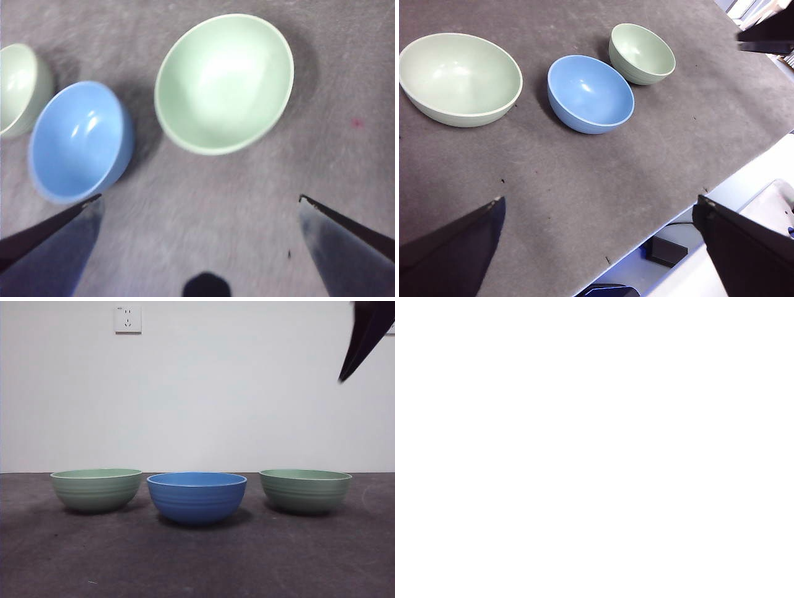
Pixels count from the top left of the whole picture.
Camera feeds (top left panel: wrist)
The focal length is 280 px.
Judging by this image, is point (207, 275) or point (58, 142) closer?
point (207, 275)

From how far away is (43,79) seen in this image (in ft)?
1.259

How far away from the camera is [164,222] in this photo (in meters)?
0.312

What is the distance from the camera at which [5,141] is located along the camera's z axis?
17.74 inches

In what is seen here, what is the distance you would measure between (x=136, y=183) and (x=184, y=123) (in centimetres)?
10.4

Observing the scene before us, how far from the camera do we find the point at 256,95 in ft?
0.977

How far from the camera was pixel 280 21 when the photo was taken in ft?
1.019

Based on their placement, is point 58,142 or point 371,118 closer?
point 371,118

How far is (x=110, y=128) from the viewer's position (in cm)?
36.6

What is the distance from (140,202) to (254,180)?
13.9 cm

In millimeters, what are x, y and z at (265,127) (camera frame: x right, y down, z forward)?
(55, -18, 243)

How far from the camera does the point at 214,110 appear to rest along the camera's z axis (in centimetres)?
31.4

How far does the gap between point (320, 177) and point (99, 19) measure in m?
0.382

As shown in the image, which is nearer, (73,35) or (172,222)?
(172,222)

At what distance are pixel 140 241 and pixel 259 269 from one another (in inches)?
5.35

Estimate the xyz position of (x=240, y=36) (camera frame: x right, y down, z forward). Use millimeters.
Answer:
(39, -113, 284)

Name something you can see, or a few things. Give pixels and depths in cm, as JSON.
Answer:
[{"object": "green bowl", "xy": [223, 83], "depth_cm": 31.7}]

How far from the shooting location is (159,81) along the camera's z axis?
11.29 inches
